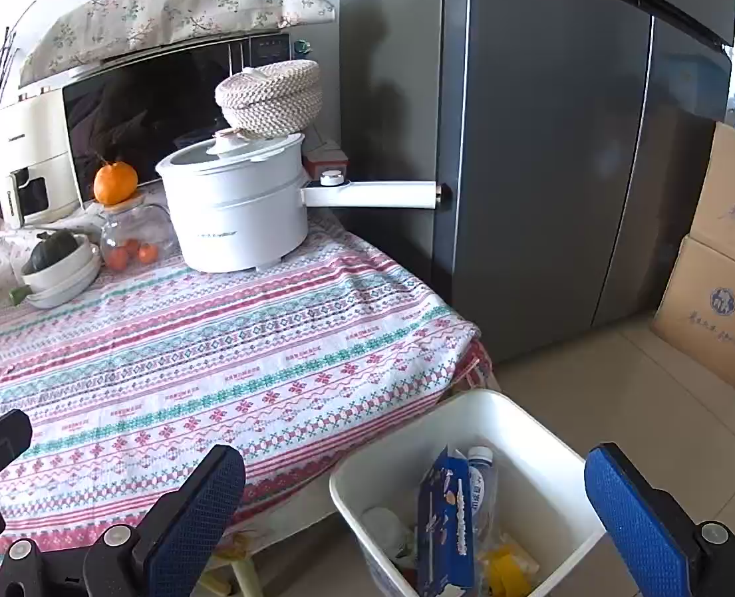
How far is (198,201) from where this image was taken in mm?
527

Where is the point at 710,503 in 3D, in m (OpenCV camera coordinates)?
(0.630, 0.376, 0.489)

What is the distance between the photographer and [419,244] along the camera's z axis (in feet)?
2.428

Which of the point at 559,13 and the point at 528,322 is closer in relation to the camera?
the point at 559,13

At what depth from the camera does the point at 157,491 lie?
29.9 centimetres

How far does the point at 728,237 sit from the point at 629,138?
0.362 m

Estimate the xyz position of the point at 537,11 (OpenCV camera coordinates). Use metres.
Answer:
(0.226, -0.423, 0.447)

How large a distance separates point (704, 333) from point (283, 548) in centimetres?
105.6

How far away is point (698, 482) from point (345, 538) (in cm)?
67.1

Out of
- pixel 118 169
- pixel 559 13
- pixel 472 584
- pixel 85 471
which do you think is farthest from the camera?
pixel 118 169

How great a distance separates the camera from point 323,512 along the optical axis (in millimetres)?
389

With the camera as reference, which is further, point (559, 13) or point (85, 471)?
point (559, 13)

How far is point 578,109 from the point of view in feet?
1.824

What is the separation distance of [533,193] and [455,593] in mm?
577

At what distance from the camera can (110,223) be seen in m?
0.611

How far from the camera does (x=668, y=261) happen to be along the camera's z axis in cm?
89.4

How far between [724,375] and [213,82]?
133.3 centimetres

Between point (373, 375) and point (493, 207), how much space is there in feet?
1.159

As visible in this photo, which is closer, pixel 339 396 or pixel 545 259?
pixel 339 396

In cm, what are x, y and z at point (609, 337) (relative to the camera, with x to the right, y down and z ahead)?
(61.6, 9.2, 91.4)

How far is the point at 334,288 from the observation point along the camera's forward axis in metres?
0.552

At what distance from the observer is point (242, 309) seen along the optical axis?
1.739 ft

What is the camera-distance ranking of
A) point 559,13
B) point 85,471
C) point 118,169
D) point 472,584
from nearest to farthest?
1. point 472,584
2. point 85,471
3. point 559,13
4. point 118,169
